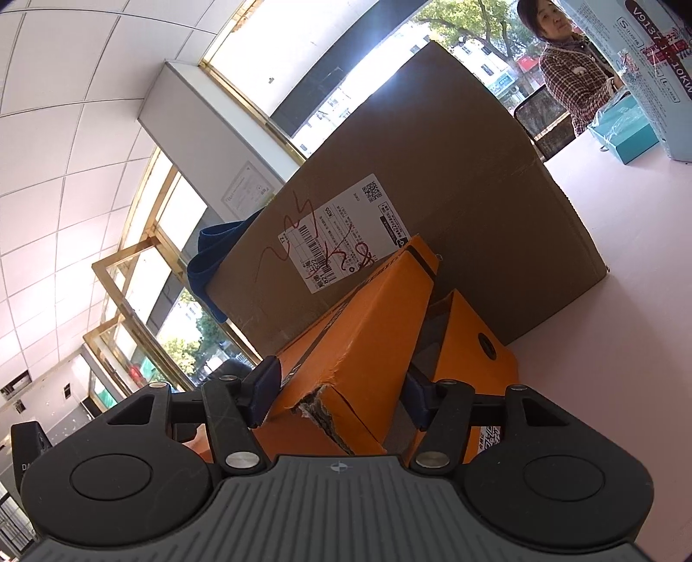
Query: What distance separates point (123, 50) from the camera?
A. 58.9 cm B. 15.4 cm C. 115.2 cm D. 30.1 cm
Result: C. 115.2 cm
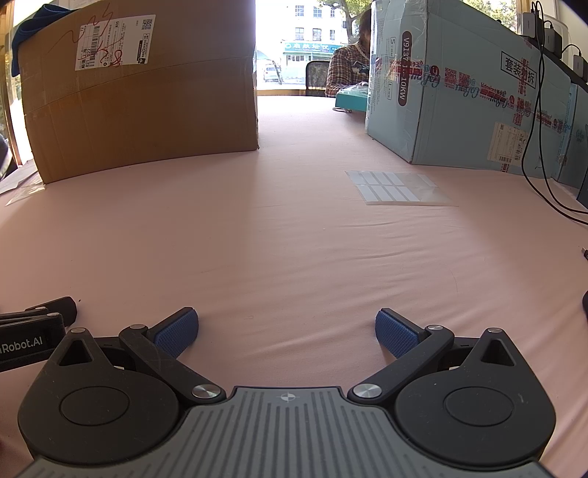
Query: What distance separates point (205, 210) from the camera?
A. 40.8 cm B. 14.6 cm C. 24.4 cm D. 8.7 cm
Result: C. 24.4 cm
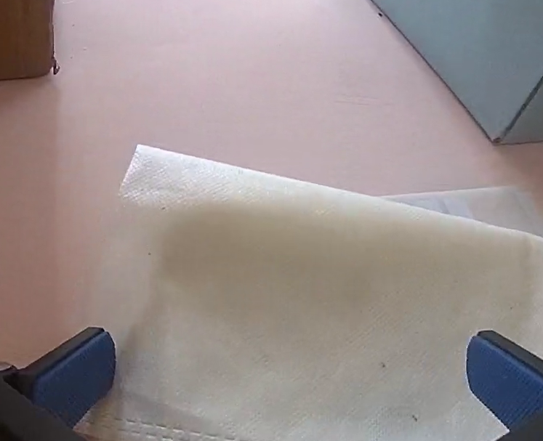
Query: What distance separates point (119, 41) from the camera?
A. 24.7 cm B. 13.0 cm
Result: A. 24.7 cm
